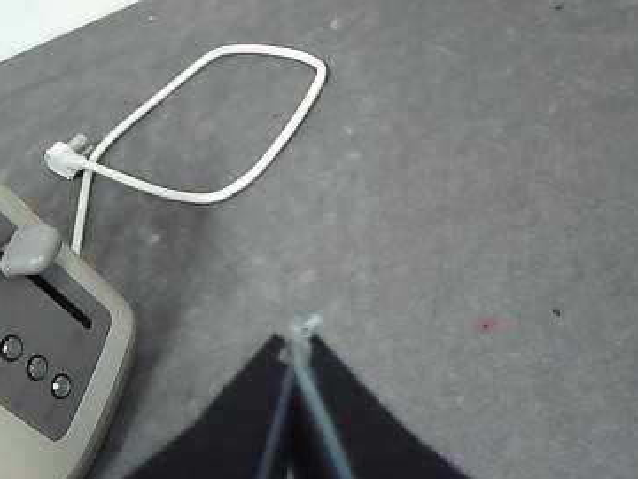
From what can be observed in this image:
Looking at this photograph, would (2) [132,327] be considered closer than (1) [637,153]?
No

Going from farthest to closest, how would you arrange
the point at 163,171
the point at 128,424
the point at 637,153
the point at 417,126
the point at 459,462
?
the point at 163,171
the point at 417,126
the point at 128,424
the point at 637,153
the point at 459,462

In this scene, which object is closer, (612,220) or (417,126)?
(612,220)

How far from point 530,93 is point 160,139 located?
0.306 meters

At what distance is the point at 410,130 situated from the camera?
53.9 centimetres

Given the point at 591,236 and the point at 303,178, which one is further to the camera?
the point at 303,178

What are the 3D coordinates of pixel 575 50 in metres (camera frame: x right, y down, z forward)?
(0.167, -0.123, 0.517)

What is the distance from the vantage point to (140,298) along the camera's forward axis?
21.69 inches

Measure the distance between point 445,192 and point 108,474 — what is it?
0.259 meters

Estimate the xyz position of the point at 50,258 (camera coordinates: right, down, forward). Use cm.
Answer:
(-13.6, 0.9, 40.3)

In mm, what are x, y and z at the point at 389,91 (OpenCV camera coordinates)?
(51, -107, 574)

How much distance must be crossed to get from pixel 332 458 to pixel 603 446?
30.6 centimetres

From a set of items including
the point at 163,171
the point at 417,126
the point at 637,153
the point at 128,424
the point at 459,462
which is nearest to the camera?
the point at 459,462

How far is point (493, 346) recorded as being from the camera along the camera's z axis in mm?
416

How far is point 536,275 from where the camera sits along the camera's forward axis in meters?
0.430

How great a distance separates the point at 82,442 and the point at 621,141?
348mm

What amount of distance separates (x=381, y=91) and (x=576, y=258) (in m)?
0.211

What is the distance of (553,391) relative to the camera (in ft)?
1.276

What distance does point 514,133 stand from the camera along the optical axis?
497 millimetres

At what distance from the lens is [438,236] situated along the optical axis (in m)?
0.474

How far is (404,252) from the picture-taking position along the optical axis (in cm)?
47.7

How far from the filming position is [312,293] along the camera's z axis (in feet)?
1.602

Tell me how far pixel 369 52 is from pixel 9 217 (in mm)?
306
